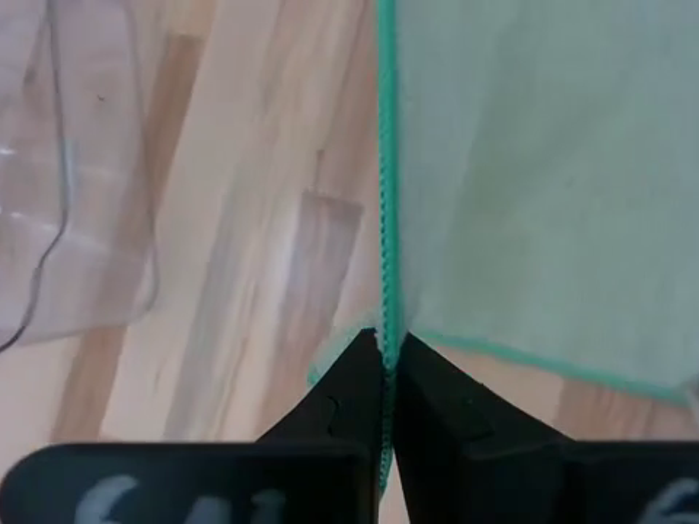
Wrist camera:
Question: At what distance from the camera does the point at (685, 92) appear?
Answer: approx. 25.8 centimetres

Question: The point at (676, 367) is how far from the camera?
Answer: approx. 25.0 centimetres

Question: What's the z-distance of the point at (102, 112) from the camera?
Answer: approx. 31.7 centimetres

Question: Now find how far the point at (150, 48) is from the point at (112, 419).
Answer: approx. 24.8 centimetres

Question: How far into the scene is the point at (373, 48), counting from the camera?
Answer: approx. 28.9 centimetres

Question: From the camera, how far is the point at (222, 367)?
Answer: approx. 29.1 centimetres

